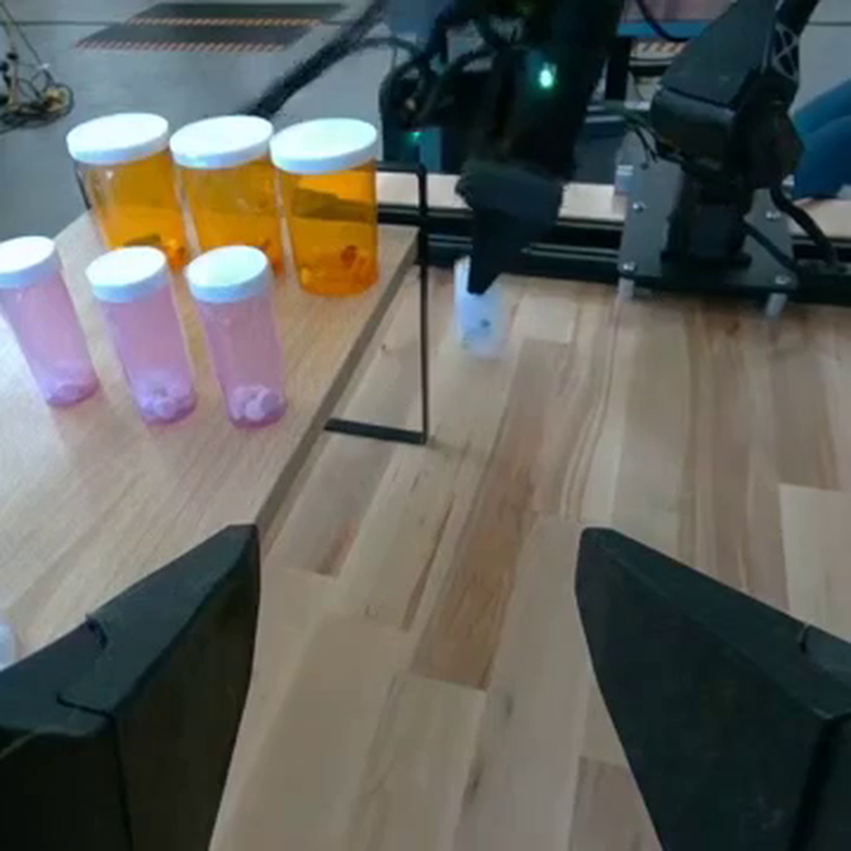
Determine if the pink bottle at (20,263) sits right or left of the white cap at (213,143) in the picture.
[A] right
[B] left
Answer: [B]
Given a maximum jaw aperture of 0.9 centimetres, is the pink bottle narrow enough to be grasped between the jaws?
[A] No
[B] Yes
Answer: [A]
